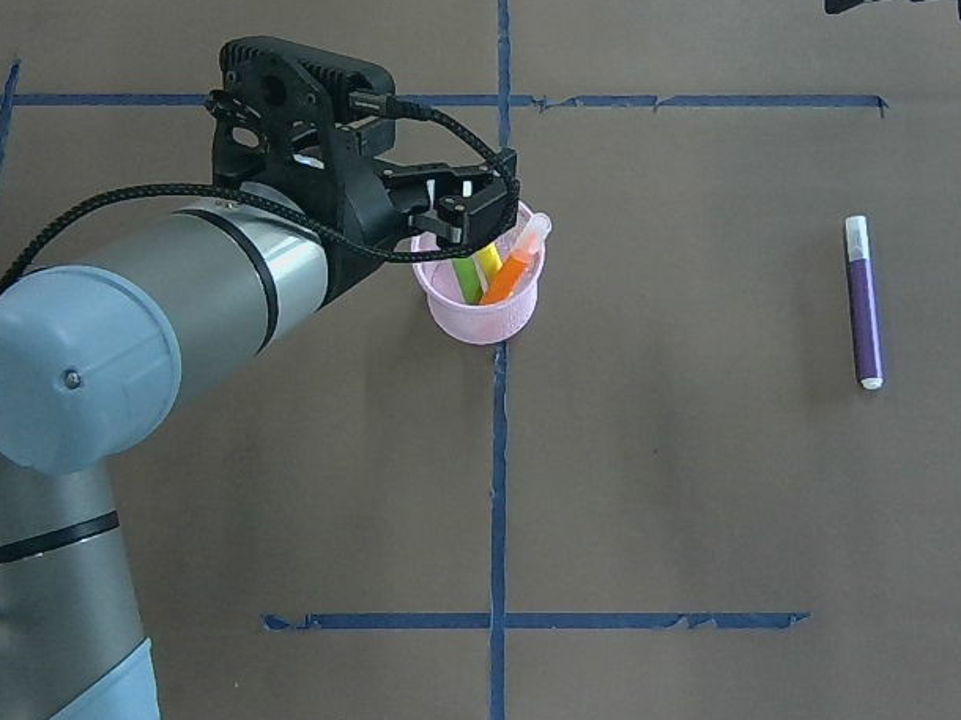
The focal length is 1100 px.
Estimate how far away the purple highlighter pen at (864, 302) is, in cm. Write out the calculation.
Edges: (857, 214), (872, 390)
Actual span: about 13.6 cm
Span in pixels = sqrt((872 - 857)^2 + (390 - 214)^2) = 177 px
Depth = focal length * actual span / span in pixels = 1100 * 13.6 / 177 = 84.5 cm
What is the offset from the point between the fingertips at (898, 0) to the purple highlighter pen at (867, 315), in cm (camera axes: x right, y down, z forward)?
3.2, 20.2, 16.5
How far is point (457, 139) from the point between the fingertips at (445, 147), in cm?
20.0
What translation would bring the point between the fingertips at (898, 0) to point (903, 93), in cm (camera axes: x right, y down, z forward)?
8.4, 2.6, 23.9
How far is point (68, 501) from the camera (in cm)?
49.0
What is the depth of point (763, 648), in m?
0.754
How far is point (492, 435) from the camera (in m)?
0.799
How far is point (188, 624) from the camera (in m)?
0.756
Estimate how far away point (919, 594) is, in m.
0.766
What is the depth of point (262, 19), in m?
0.925
